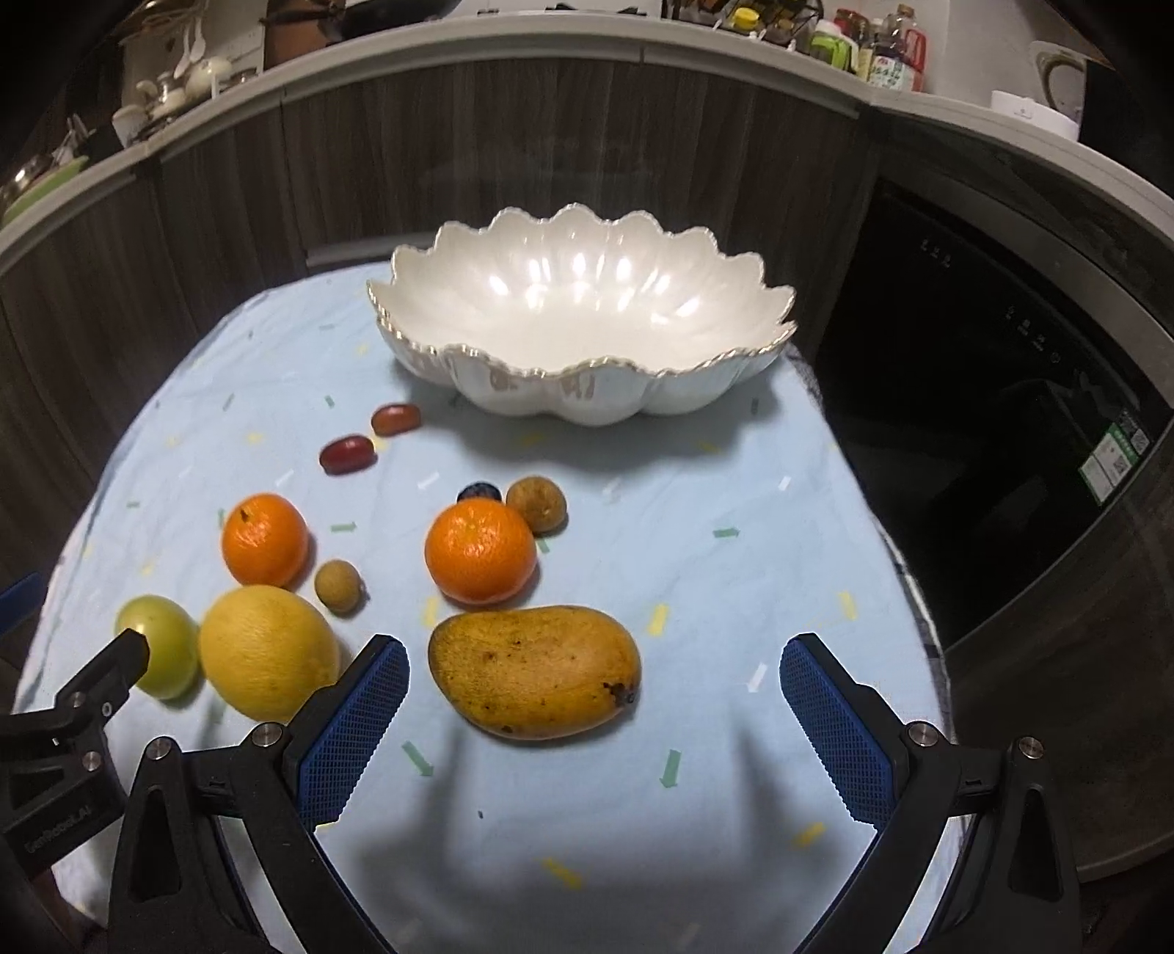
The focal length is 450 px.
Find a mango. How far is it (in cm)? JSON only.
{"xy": [544, 671], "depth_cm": 13.8}
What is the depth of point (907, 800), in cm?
4.6
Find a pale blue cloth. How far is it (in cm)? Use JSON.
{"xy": [564, 846], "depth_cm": 12.6}
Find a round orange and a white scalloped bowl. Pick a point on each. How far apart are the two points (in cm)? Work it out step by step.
Round orange: at (478, 548), depth ≈ 17.1 cm
White scalloped bowl: at (577, 316), depth ≈ 34.4 cm
Difference across the image ≈ 17.2 cm
Depth difference = 34.4 - 17.1 = 17.3 cm
Total distance = sqrt(difference across the image^2 + depth difference^2) = sqrt(17.2^2 + 17.3^2) = 24.4 cm
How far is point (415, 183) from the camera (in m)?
0.555
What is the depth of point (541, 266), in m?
0.364
